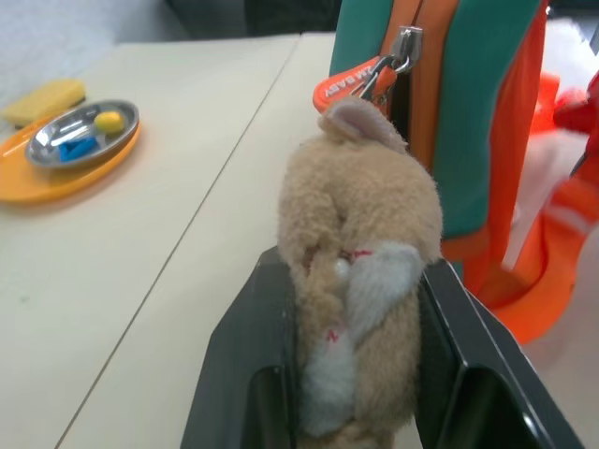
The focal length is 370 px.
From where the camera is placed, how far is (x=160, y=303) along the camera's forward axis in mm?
307

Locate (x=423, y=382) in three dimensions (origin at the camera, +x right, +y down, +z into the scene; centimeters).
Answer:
(2.1, 2.7, 6.3)

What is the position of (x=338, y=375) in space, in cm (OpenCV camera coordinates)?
(0.6, 2.5, 6.1)

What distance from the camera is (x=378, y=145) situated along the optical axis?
0.264 ft

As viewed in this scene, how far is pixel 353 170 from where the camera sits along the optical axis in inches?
2.91

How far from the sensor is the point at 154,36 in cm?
83.5

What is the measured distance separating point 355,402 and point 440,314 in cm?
2.0

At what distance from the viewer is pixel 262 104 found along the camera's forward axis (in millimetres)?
498

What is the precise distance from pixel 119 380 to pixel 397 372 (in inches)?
10.60

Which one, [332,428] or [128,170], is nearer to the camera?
[332,428]

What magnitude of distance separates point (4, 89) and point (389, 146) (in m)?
0.673

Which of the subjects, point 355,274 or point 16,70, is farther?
point 16,70

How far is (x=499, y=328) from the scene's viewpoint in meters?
0.060

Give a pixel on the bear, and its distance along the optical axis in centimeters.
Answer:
(360, 282), 6.4 centimeters

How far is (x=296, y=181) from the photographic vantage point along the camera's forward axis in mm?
74

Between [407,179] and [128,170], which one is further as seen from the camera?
[128,170]

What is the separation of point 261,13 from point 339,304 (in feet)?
3.177

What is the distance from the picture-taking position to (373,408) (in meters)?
0.060
